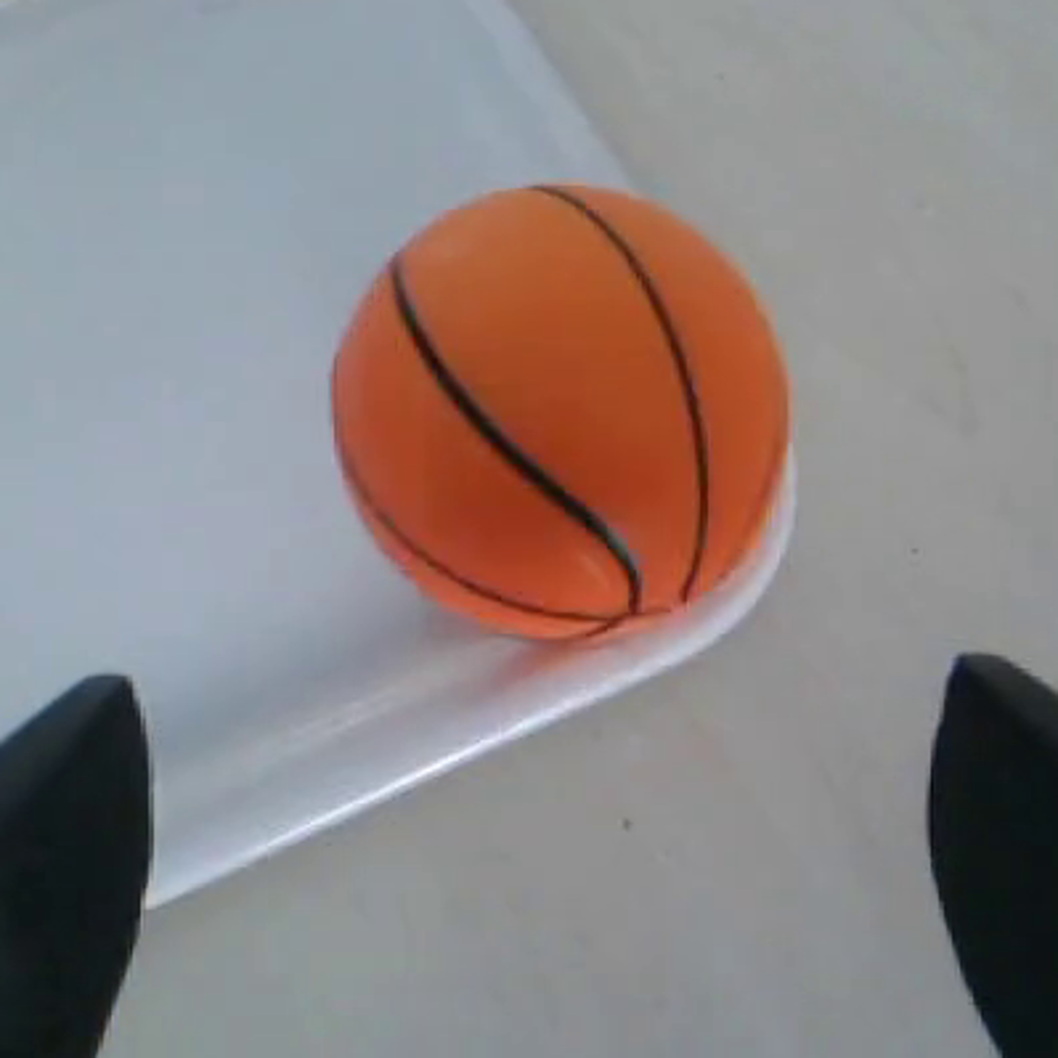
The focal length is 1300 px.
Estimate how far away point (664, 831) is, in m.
0.174
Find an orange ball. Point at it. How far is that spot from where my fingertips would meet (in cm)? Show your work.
Where the fingertips would meet: at (533, 757), depth ~ 12.0 cm
Orange ball: at (558, 377), depth ~ 14.6 cm
Ahead = object depth - fingertip depth = 14.6 - 12.0 = 2.6 cm
Right of the fingertips ~ 0.3 cm
Down from the fingertips ~ -3.6 cm
Total distance = sqrt(ahead**2 + right**2 + down**2) = sqrt(2.6**2 + 0.3**2 + (-3.6)**2) = 4.5 cm
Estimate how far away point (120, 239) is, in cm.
24.4
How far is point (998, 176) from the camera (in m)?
0.236
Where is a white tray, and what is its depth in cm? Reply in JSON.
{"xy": [33, 263], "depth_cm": 24.2}
